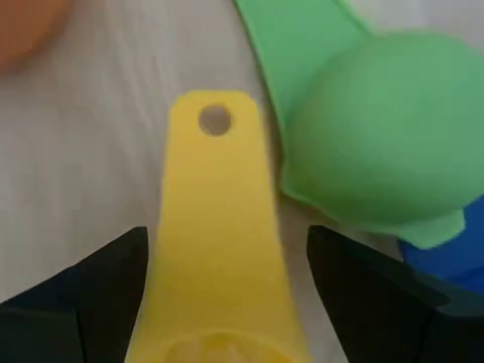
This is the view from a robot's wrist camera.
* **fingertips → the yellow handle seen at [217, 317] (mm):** 31
